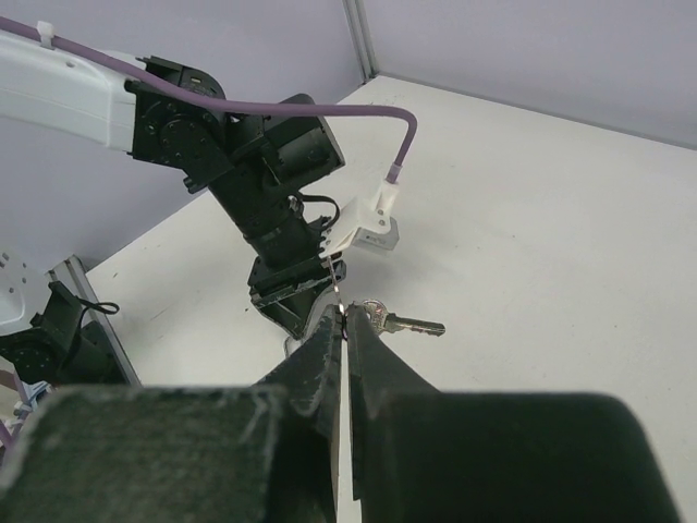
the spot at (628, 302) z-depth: 42.7 cm
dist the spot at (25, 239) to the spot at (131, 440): 85.4 cm
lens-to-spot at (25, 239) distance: 70.2 cm
